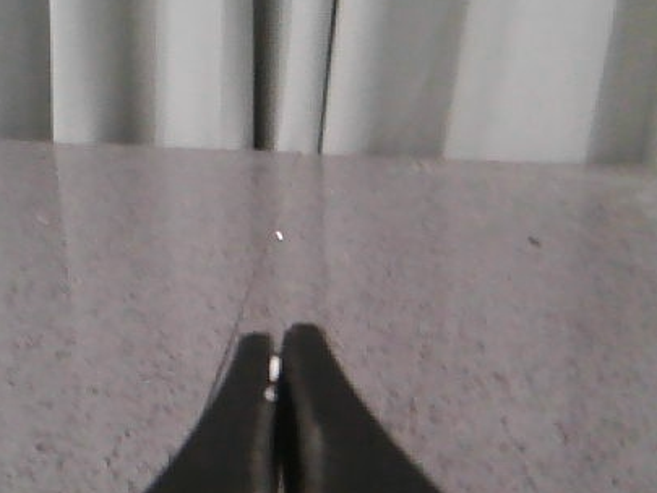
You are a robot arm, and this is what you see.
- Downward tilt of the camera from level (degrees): 23°
